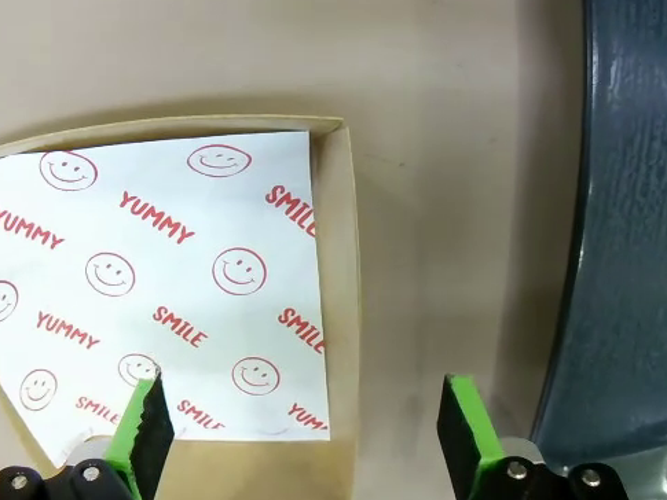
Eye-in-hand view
The surface at (348, 17) — depth? -> ~0.129m
What's the range from the camera to the surface at (589, 294)? -> ~0.157m
Tell which is farther away: the surface at (554, 191) or the surface at (314, 486). -> the surface at (314, 486)
Depth to the surface at (139, 22), please. -> ~0.128m
What is the true 3D distance from the surface at (50, 271) to the surface at (314, 486)? -> ~0.122m
Determine the distance from the surface at (554, 191) to the surface at (392, 168). -> ~0.054m
What's the depth of the surface at (50, 271) in this frame? -> ~0.144m
